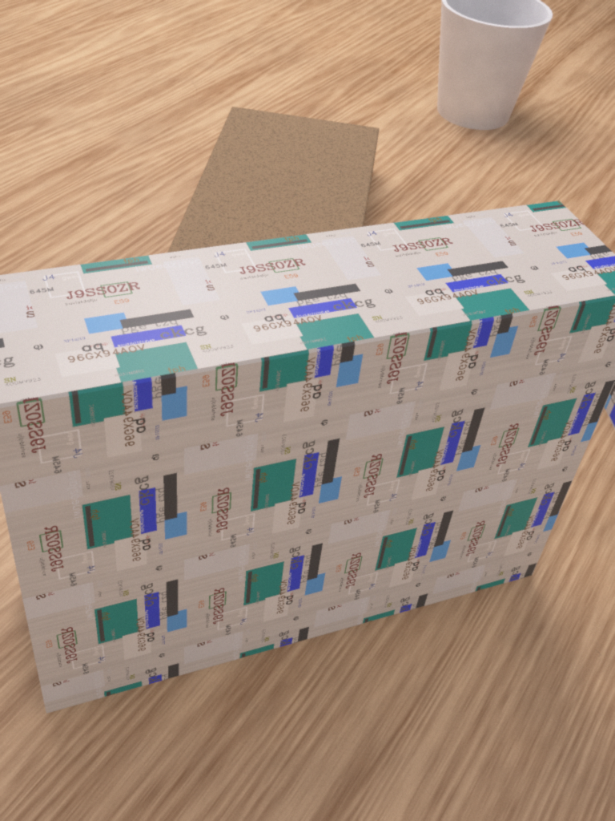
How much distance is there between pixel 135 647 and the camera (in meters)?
0.33

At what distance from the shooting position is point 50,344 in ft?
0.82

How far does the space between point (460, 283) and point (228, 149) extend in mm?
339

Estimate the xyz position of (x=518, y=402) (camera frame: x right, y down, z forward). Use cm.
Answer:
(7.2, -0.3, 31.2)

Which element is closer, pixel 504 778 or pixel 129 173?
pixel 504 778

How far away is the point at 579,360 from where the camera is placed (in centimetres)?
30.9

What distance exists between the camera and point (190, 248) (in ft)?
1.65

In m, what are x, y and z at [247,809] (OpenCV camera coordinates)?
(-0.021, 0.138, 0.319)

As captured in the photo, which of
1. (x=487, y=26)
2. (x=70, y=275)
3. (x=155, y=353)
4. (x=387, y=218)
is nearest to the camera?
(x=155, y=353)

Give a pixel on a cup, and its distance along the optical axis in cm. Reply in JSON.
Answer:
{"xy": [487, 58], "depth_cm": 66.8}

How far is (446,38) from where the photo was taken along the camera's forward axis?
682mm

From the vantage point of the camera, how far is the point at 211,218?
1.732ft

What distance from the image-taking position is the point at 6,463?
0.25 meters

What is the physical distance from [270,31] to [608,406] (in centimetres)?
51.1

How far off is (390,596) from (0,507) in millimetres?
175

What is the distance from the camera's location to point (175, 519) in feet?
0.95

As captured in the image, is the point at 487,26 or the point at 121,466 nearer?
the point at 121,466

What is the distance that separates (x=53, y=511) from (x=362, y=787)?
0.503 feet
